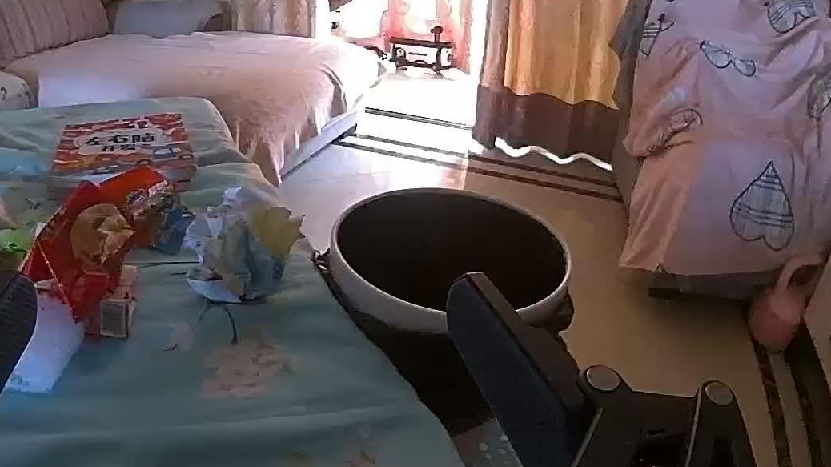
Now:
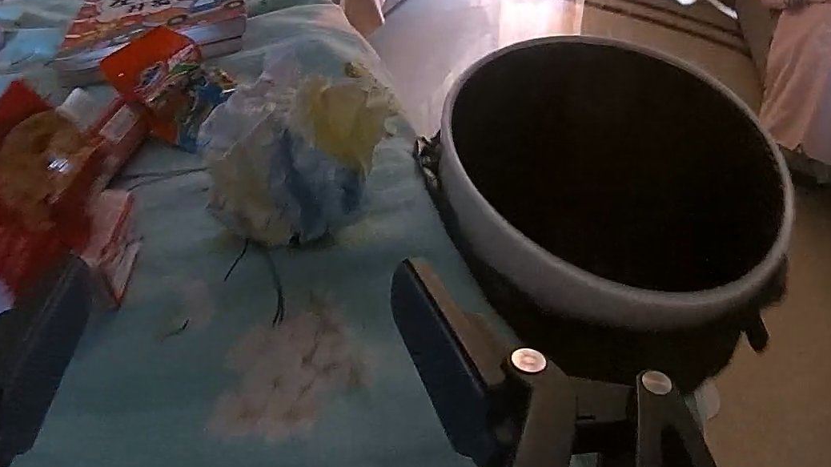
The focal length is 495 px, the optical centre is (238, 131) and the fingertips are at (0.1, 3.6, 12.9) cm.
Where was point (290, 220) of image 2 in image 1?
[244, 281]
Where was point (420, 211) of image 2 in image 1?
[318, 286]
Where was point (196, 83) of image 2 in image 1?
[167, 207]
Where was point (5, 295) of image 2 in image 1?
[70, 314]
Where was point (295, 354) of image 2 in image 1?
[248, 358]
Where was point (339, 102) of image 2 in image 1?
[273, 217]
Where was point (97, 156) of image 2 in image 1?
[131, 237]
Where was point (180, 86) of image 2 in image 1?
[157, 207]
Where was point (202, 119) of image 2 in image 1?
[170, 231]
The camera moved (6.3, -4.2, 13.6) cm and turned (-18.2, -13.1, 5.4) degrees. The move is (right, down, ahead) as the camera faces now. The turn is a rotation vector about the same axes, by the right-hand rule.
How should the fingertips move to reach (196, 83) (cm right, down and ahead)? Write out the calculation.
Match in image 1: (167, 207)
Lens distortion: small
With the camera's turn undone = (167, 207) rotated by (18.2, 13.1, -5.4) degrees = (281, 49)
Parallax in x = 281 - 196 = 85 px
Pixels from centre = 281 - 238 = 43 px
Depth = (focal length · move right - pixels from centre · move ahead) / parallax = (495 · 6.3 - 43 · 13.6) / 85 = (3118.5 - 584.8) / 85 = 2533.7 / 85 = 29.8 cm
Right of the camera = (x - centre x) · depth / focal length = (196 - 238) · 29.8 / 495 = -2.5 cm
Down from the camera = (y - centre y) · depth / focal length = (83 - 131) · 29.8 / 495 = -2.9 cm
Offset = (right, down, depth) - fingertips = (-2.5, -2.9, 29.8) - (0.1, 3.6, 12.9) = (-2.6, -6.5, 16.9) cm
Between the fingers? no
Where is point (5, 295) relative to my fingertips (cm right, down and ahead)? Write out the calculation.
Match in image 1: (70, 314)
Lens distortion: large, but it has little effect on this depth
With the camera's turn undone = (70, 314) rotated by (18.2, 13.1, -5.4) degrees = (205, 153)
Parallax in x = 205 - 5 = 200 px
Pixels from centre = 205 - 238 = -33 px
Depth = (focal length · move right - pixels from centre · move ahead) / parallax = (495 · 6.3 - (-33) · 13.6) / 200 = (3118.5 - (-448.8)) / 200 = 3567.3 / 200 = 17.8 cm
Right of the camera ≈ -9.5 cm
Down from the camera ≈ 6.7 cm
Offset = (right, down, depth) - fingertips = (-9.5, 6.7, 17.8) - (0.1, 3.6, 12.9) = (-9.6, 3.1, 4.9) cm
Between the fingers? no
